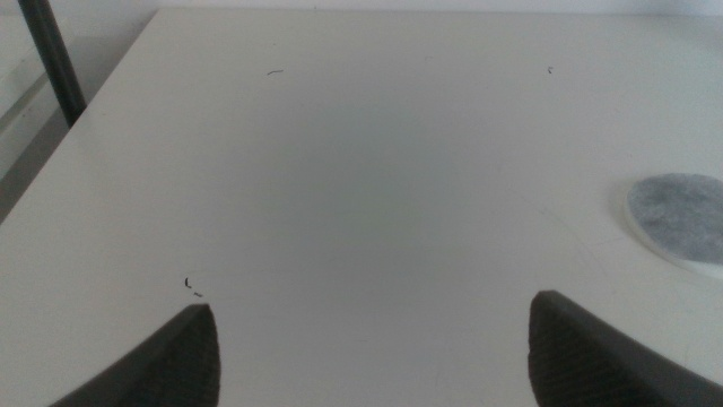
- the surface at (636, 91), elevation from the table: 0 millimeters
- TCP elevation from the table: 115 millimeters
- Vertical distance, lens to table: 216 millimeters
